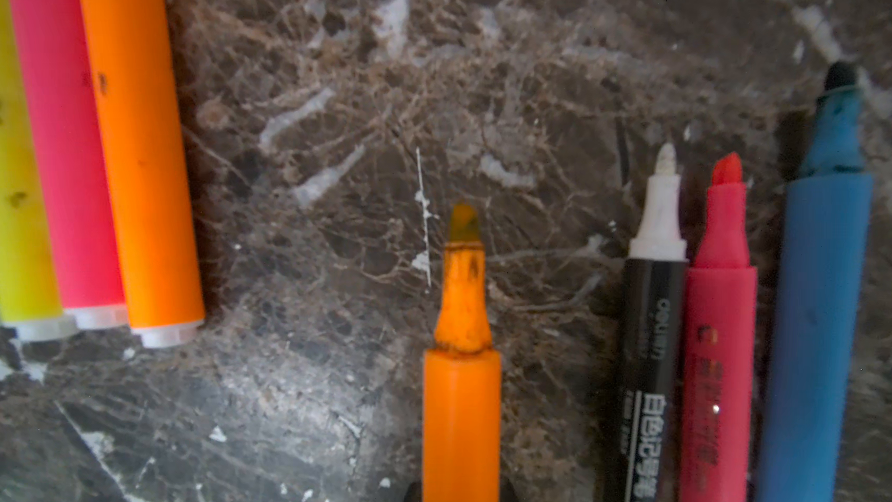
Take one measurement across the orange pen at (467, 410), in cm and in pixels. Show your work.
True span ≈ 1.5 cm
Edge pixels: (423, 410), (500, 411)
Span in pixels = √((500 − 423)² + (411 − 410)²) = 77 px
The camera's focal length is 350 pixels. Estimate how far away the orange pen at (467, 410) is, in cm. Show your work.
Distance from the camera = focal length × true span / span in pixels = 350 × 1.5 / 77 = 6.8 cm
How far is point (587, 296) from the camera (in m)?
0.10
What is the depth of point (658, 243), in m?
0.09
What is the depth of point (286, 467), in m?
0.11
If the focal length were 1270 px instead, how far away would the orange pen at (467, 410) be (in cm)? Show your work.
Distance from the camera = focal length × true span / span in pixels = 1270 × 1.5 / 77 = 24.7 cm
